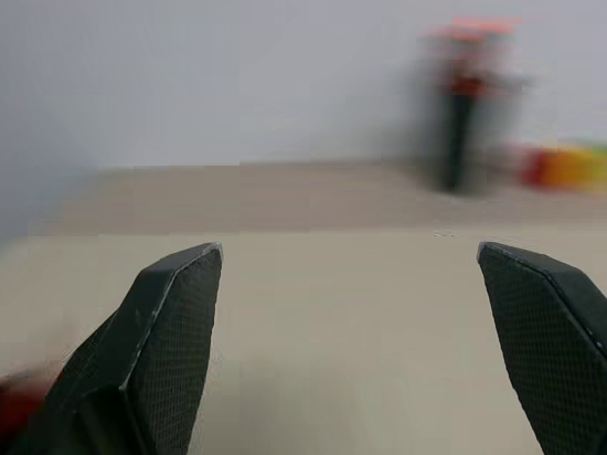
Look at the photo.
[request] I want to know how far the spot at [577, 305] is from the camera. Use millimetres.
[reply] Around 68 mm.
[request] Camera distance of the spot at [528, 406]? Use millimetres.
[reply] Around 81 mm.
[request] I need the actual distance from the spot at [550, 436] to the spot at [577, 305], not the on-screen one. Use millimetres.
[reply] Around 24 mm.
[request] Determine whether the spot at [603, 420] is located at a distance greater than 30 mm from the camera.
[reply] Yep.
